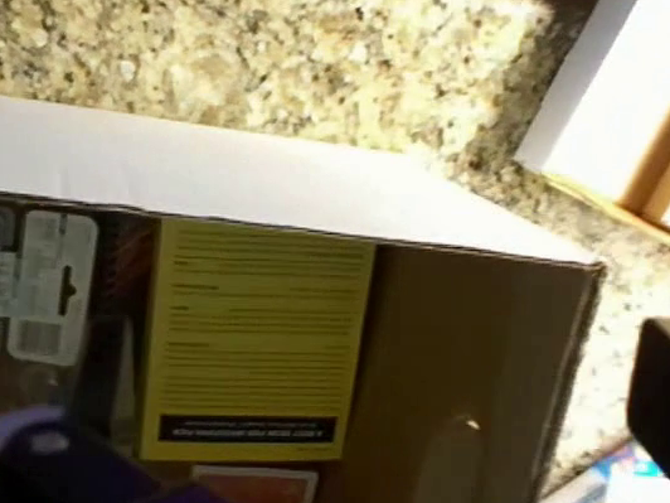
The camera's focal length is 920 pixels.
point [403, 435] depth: 53.9 cm
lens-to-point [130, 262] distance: 55.7 cm
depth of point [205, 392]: 57.0 cm
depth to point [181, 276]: 54.4 cm
